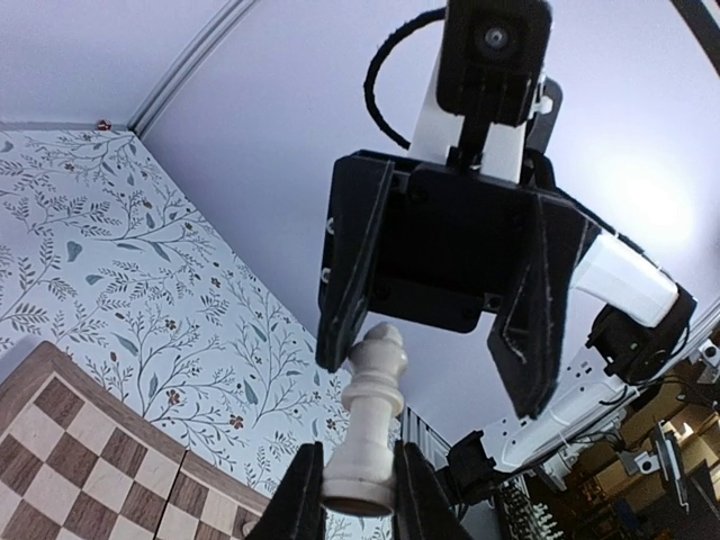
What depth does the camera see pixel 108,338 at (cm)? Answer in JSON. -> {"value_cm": 30}
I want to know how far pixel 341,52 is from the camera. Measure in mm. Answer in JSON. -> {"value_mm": 555}
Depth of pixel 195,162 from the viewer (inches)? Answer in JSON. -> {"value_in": 25}
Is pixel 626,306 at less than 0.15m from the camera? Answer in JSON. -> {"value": false}
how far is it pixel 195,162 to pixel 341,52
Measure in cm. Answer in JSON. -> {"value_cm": 32}
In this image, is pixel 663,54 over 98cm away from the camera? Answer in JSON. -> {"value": false}
